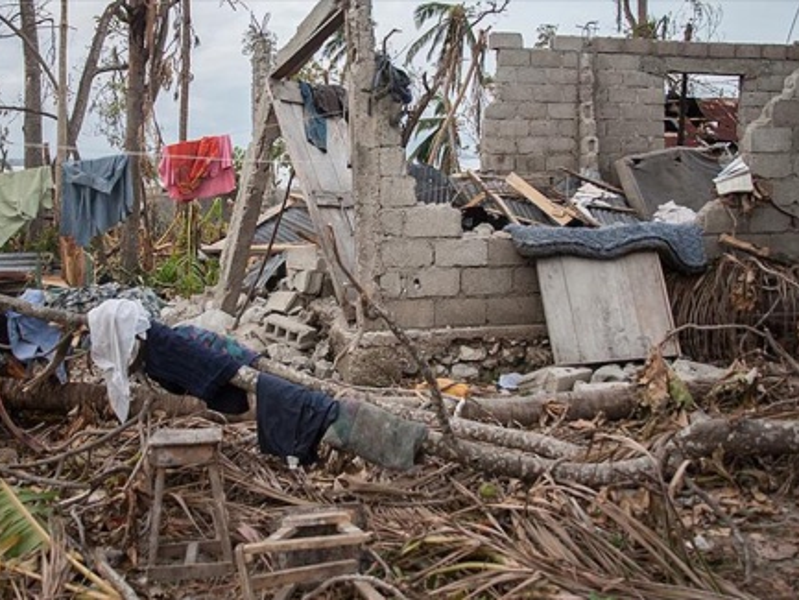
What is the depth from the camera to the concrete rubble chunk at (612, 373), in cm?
790.0
